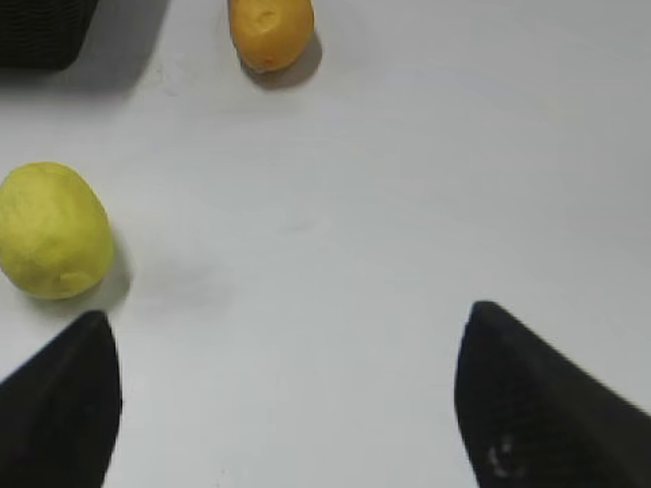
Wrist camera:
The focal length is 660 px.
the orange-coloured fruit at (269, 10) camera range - 45 centimetres
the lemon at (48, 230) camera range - 32 centimetres
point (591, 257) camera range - 41 centimetres
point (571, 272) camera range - 40 centimetres
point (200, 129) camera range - 44 centimetres
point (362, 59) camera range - 50 centimetres
